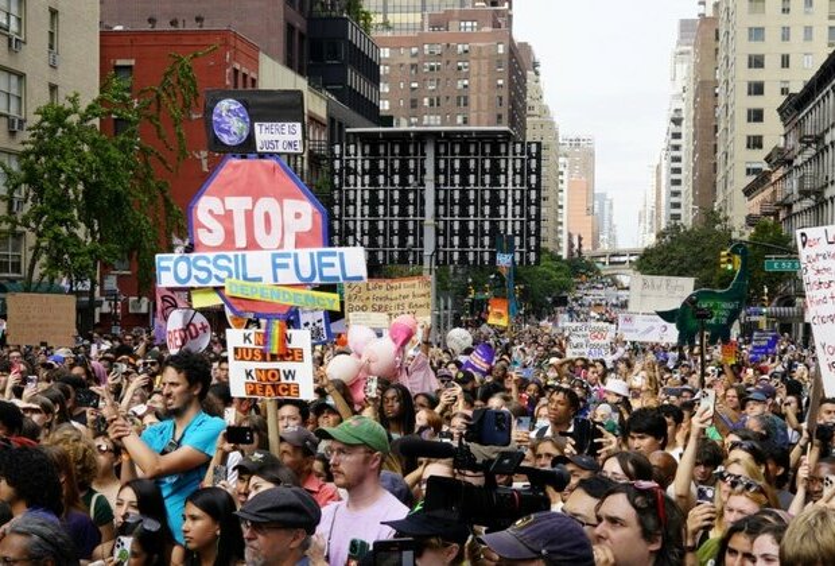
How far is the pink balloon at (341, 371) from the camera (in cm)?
1415.6
